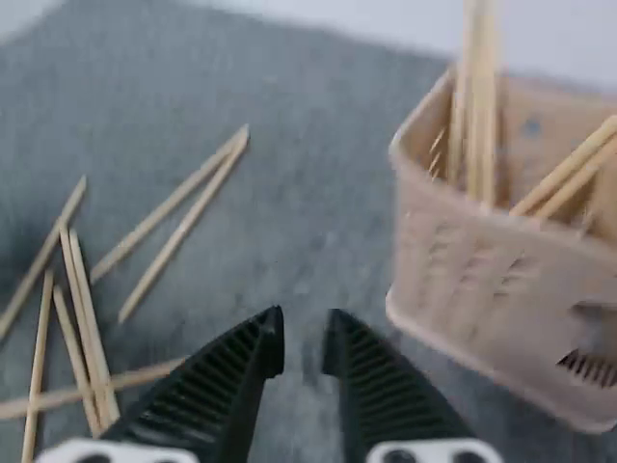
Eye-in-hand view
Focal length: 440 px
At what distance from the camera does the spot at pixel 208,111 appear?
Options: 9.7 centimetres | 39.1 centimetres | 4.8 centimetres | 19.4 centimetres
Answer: 39.1 centimetres
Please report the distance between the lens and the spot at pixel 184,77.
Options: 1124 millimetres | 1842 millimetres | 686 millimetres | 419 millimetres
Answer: 419 millimetres
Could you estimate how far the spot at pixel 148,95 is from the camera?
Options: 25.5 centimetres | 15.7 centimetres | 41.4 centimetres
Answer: 41.4 centimetres
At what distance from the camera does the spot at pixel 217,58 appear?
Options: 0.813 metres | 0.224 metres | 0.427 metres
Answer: 0.427 metres
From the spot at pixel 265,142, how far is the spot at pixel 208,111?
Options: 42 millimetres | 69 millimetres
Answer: 69 millimetres
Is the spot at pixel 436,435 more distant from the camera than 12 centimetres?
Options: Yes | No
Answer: No
